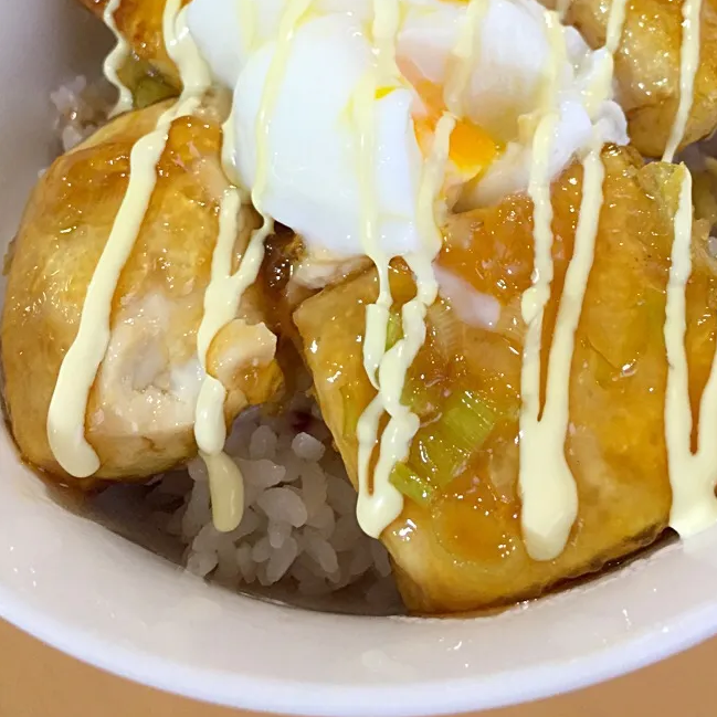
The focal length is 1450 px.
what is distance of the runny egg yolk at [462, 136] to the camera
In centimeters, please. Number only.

23

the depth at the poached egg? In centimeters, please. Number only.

22

